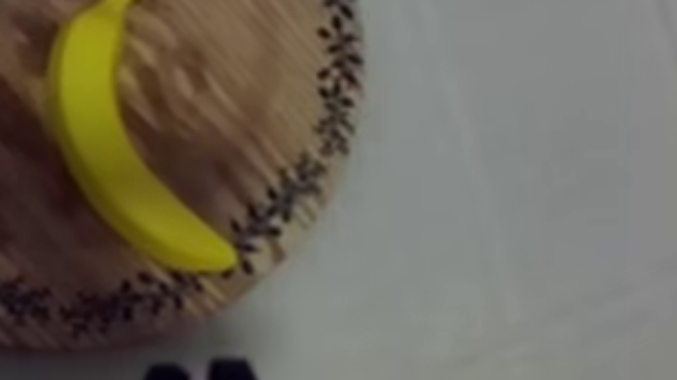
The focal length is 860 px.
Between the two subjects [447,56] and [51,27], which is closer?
[51,27]

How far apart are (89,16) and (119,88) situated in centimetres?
4.2

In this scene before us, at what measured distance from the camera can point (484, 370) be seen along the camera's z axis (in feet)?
1.53

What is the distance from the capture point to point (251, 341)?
16.40 inches

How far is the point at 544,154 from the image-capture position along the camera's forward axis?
49.9 centimetres

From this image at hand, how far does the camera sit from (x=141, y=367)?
1.290 ft

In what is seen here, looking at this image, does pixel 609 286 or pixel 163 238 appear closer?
pixel 163 238

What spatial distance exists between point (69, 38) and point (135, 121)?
0.06 meters

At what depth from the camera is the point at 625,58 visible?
535 millimetres

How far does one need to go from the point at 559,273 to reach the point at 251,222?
19.4 cm

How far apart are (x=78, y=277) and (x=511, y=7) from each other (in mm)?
297

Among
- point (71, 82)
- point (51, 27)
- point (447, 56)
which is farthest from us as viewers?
point (447, 56)

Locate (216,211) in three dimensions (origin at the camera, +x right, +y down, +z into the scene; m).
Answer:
(-0.059, 0.011, 0.410)

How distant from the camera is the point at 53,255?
37.8 centimetres

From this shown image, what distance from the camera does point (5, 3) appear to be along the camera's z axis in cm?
38.9

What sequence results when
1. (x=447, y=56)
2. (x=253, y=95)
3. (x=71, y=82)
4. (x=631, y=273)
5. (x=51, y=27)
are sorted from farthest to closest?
(x=631, y=273), (x=447, y=56), (x=253, y=95), (x=51, y=27), (x=71, y=82)

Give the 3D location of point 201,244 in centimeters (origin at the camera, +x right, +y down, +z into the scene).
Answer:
(-6.1, 2.4, 37.7)

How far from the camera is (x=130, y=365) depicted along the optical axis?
39.2 cm

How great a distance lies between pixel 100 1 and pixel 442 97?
194 mm

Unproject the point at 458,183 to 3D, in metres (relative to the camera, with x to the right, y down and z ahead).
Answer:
(0.066, -0.004, 0.473)

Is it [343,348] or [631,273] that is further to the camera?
[631,273]

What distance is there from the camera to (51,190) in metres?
0.39

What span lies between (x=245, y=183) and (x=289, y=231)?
0.03 m
